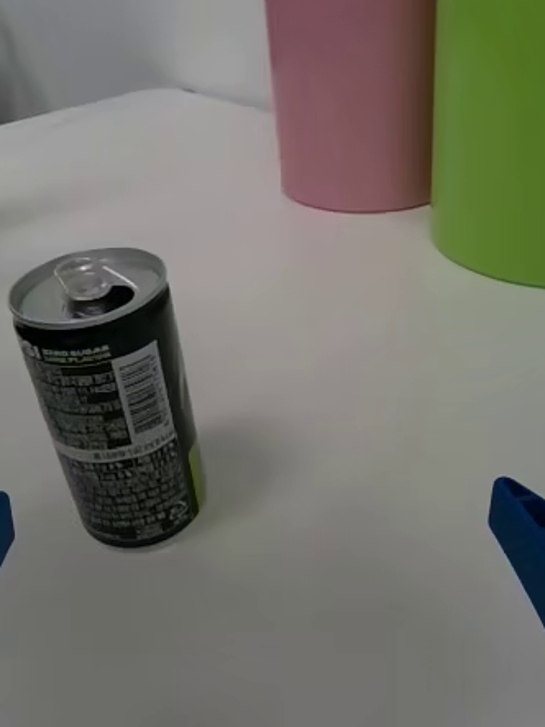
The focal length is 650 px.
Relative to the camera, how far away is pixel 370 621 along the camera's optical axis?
0.721 ft

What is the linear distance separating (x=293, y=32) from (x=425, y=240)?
0.576ft

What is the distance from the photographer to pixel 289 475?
0.910ft

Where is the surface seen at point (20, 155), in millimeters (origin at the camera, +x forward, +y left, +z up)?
(714, 289, 239)

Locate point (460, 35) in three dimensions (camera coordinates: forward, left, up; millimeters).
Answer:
(345, -103, 180)

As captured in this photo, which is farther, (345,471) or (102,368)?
(345,471)

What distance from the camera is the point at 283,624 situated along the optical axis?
0.22 meters

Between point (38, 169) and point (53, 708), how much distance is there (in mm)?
583

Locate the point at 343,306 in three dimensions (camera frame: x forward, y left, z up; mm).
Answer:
(388, -42, 35)

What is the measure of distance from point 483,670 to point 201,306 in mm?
259

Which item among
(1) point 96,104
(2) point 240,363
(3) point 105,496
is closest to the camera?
(3) point 105,496

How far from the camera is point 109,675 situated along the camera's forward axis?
0.21 meters

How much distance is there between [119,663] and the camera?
213 millimetres

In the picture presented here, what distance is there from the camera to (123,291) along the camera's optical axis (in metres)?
0.20

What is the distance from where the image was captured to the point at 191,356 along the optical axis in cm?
35.4

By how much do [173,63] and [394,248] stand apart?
2.049ft

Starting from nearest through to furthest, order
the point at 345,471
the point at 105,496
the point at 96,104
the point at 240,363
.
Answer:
the point at 105,496, the point at 345,471, the point at 240,363, the point at 96,104

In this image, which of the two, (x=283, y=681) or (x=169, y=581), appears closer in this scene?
(x=283, y=681)

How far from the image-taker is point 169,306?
21.1 centimetres

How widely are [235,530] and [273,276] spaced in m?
0.21

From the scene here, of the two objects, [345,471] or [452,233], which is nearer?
[345,471]

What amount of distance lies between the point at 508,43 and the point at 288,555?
27.5 centimetres

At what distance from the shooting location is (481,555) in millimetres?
238
